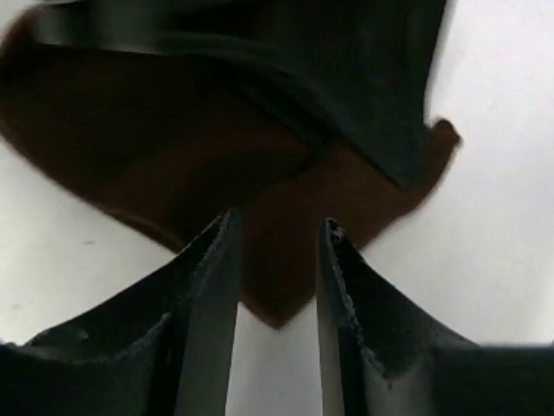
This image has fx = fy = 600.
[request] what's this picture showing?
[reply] A blurry wrist-camera view of a gripper above two dark pieces of fabric lying on a pale surface.
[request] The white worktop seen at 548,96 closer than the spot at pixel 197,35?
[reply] No
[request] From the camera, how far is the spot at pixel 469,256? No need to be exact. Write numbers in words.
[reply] Two hundred thirty-one millimetres
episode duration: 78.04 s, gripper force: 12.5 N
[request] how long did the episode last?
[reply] The episode lasted 78.04 s.
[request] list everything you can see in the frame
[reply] A brown cloth, a dark green or black cloth, a pale surface and two dark gripper fingers.
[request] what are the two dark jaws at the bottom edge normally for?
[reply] They're normally used to grip and hold objects.
